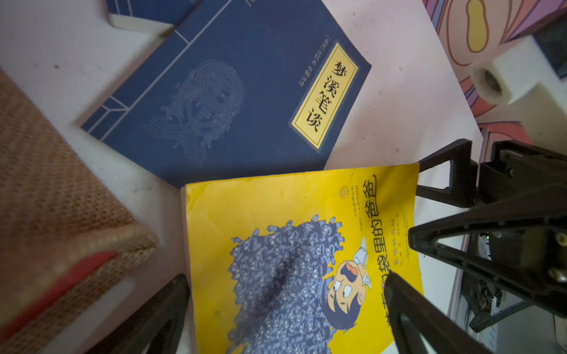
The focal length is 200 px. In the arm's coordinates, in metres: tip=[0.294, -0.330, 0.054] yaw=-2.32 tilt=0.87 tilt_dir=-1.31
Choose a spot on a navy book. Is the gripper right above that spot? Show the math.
Navy book: pixel (235, 103)
Where the gripper would land: (268, 278)
Offset right in the picture ≈ -0.021 m
Offset up in the picture ≈ 0.098 m
Picture right, in the arm's axes = (cos(yaw), sin(yaw)) = (cos(-2.32), sin(-2.32)) = (-0.681, -0.732)
Picture up, in the arm's axes = (-sin(yaw), cos(yaw)) = (0.732, -0.681)
Move = offset right × picture right + offset up × picture up = -0.021 × (-0.681, -0.732) + 0.098 × (0.732, -0.681) = (0.086, -0.051) m
Goal = tip + move = (0.294, -0.330) + (0.086, -0.051) = (0.380, -0.381) m
Distance to move = √(0.086² + (-0.051)²) = 0.100 m
Lined up (within 0.02 m)? 0.100 ≥ 0.02, so no
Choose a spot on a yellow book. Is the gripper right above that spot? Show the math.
Yellow book: pixel (298, 241)
Where the gripper would land: (268, 278)
Offset right in the picture ≈ 0.018 m
Offset up in the picture ≈ 0.017 m
Picture right, in the arm's axes = (cos(yaw), sin(yaw)) = (cos(-2.32), sin(-2.32)) = (-0.681, -0.732)
Picture up, in the arm's axes = (-sin(yaw), cos(yaw)) = (0.732, -0.681)
Move = offset right × picture right + offset up × picture up = 0.018 × (-0.681, -0.732) + 0.017 × (0.732, -0.681) = (0.000, -0.025) m
Goal = tip + move = (0.294, -0.330) + (0.000, -0.025) = (0.294, -0.355) m
Distance to move = √(0.000² + (-0.025)²) = 0.025 m
Lined up (within 0.02 m)? 0.025 ≥ 0.02, so no
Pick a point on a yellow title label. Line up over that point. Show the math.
Yellow title label: pixel (317, 109)
Where the gripper would land: (268, 278)
Offset right in the picture ≈ 0.047 m
Offset up in the picture ≈ 0.113 m
Picture right, in the arm's axes = (cos(yaw), sin(yaw)) = (cos(-2.32), sin(-2.32)) = (-0.681, -0.732)
Picture up, in the arm's axes = (-sin(yaw), cos(yaw)) = (0.732, -0.681)
Move = offset right × picture right + offset up × picture up = 0.047 × (-0.681, -0.732) + 0.113 × (0.732, -0.681) = (0.051, -0.111) m
Goal = tip + move = (0.294, -0.330) + (0.051, -0.111) = (0.345, -0.441) m
Distance to move = √(0.051² + (-0.111)²) = 0.122 m
Lined up before moving (within 0.02 m)? 0.122 ≥ 0.02, so no
